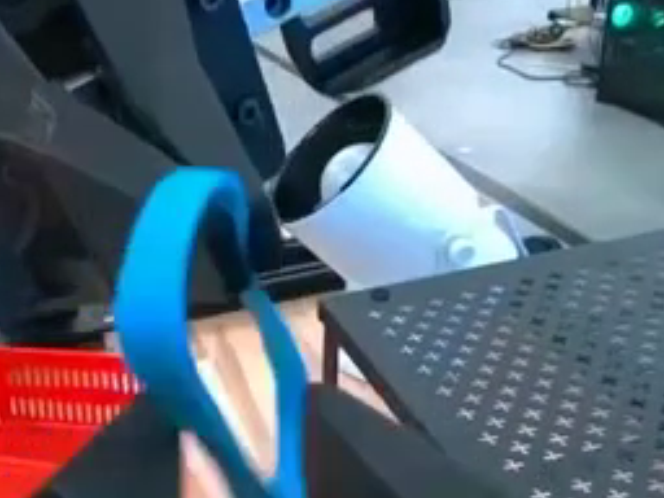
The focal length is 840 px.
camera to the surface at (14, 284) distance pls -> About 156 millimetres.
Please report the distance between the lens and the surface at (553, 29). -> About 4407 millimetres.
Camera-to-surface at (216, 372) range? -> About 623 millimetres.
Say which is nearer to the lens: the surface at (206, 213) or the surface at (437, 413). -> The surface at (206, 213).
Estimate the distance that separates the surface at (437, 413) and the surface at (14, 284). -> About 217 millimetres.
